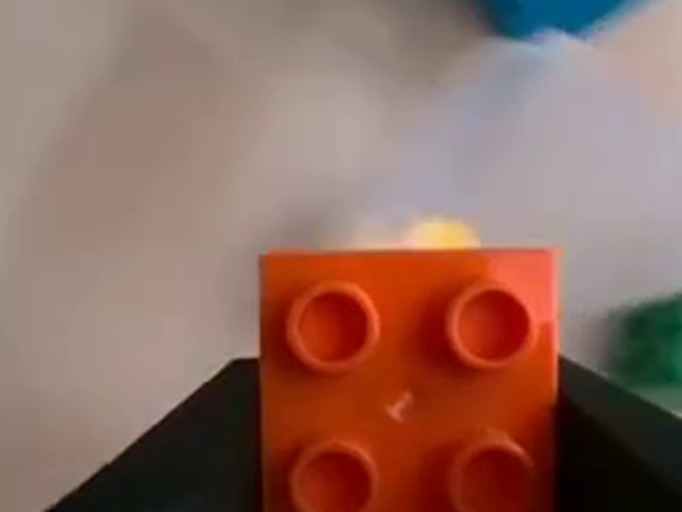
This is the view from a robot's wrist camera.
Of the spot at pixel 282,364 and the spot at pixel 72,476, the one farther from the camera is the spot at pixel 72,476.
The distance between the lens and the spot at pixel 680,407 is 26.0 centimeters.
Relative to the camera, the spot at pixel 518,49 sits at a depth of 30.3 centimeters.
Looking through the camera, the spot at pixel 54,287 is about 21.4 centimeters away.
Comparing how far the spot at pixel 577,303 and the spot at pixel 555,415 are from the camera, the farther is the spot at pixel 577,303.
